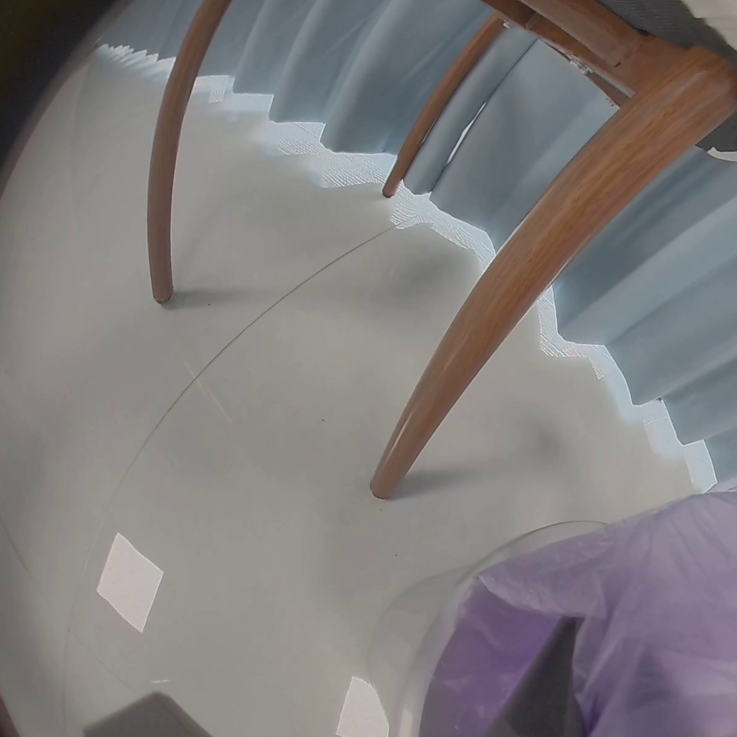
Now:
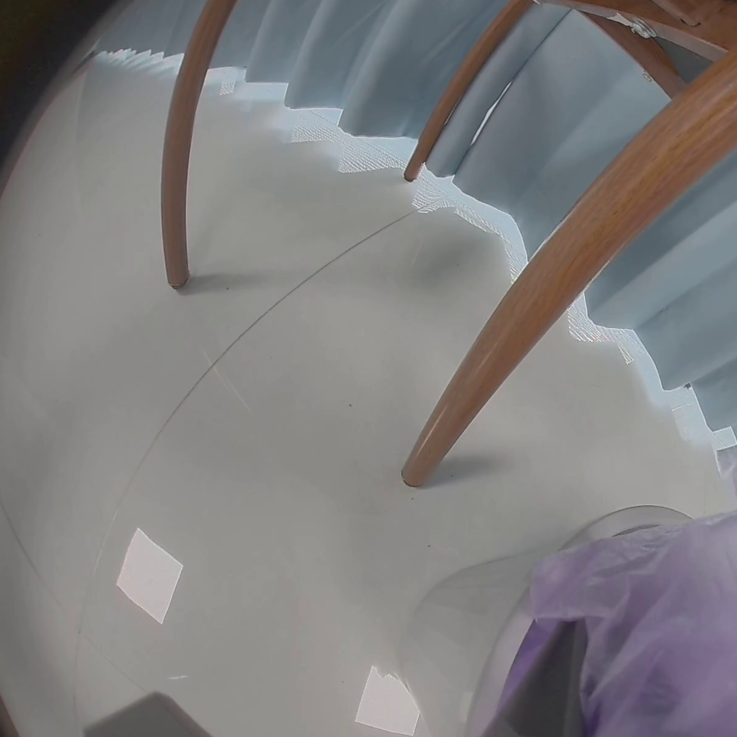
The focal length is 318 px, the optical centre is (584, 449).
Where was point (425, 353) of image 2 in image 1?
[396, 369]
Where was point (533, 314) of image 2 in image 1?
[472, 346]
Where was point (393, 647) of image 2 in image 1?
[361, 652]
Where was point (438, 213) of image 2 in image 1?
[415, 229]
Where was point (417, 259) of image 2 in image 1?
[392, 275]
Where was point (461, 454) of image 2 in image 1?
[428, 467]
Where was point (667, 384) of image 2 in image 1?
[638, 399]
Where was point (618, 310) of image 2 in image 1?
[588, 326]
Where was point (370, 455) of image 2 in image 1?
[340, 467]
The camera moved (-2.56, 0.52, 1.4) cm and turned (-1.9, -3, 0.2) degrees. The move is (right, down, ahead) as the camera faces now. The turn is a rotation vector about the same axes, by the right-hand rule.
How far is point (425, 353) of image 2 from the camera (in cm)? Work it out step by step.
Match in image 1: (396, 369)
Lens distortion: too large to triangulate
Estimated depth ≈ 36.9 cm
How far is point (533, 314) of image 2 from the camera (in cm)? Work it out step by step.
Match in image 1: (472, 346)
Lens distortion: too large to triangulate
Estimated depth ≈ 14.0 cm
